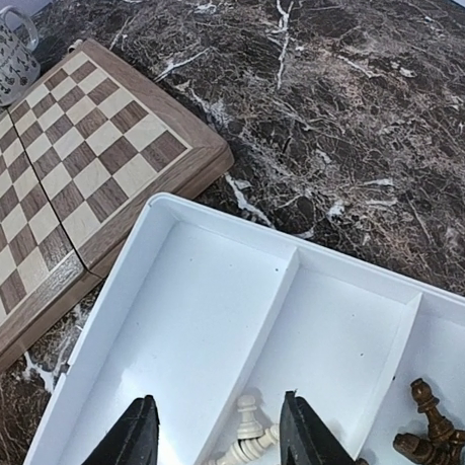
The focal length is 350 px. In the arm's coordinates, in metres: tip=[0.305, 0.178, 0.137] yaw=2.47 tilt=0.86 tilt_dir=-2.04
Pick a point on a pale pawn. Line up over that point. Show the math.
Pale pawn: pixel (250, 429)
Where the gripper would land: (263, 392)
Gap right in the image ≈ -0.008 m
Gap up in the image ≈ -0.023 m
Image right, in the arm's axes = (cos(yaw), sin(yaw)) = (cos(2.47), sin(2.47)) = (-0.783, 0.622)
Image up, in the arm's axes = (-sin(yaw), cos(yaw)) = (-0.622, -0.783)
Move = gap right * image right + gap up * image up = -0.008 * (-0.783, 0.622) + (-0.023) * (-0.622, -0.783) = (0.021, 0.013) m
Goal = tip + move = (0.305, 0.178) + (0.021, 0.013) = (0.326, 0.191) m
Length of the move = sqrt(0.021^2 + 0.013^2) = 0.025 m
Lined up before moving (within 0.02 m)? 0.025 >= 0.02, so no
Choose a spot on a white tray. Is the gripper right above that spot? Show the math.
White tray: pixel (219, 307)
Where the gripper would land: (263, 392)
Gap right in the image ≈ -0.029 m
Gap up in the image ≈ 0.057 m
Image right, in the arm's axes = (cos(yaw), sin(yaw)) = (cos(2.47), sin(2.47)) = (-0.783, 0.622)
Image up, in the arm's axes = (-sin(yaw), cos(yaw)) = (-0.622, -0.783)
Move = gap right * image right + gap up * image up = -0.029 * (-0.783, 0.622) + 0.057 * (-0.622, -0.783) = (-0.013, -0.063) m
Goal = tip + move = (0.305, 0.178) + (-0.013, -0.063) = (0.292, 0.115) m
Length of the move = sqrt((-0.013)^2 + (-0.063)^2) = 0.064 m
Lined up (within 0.02 m)? 0.064 >= 0.02, so no
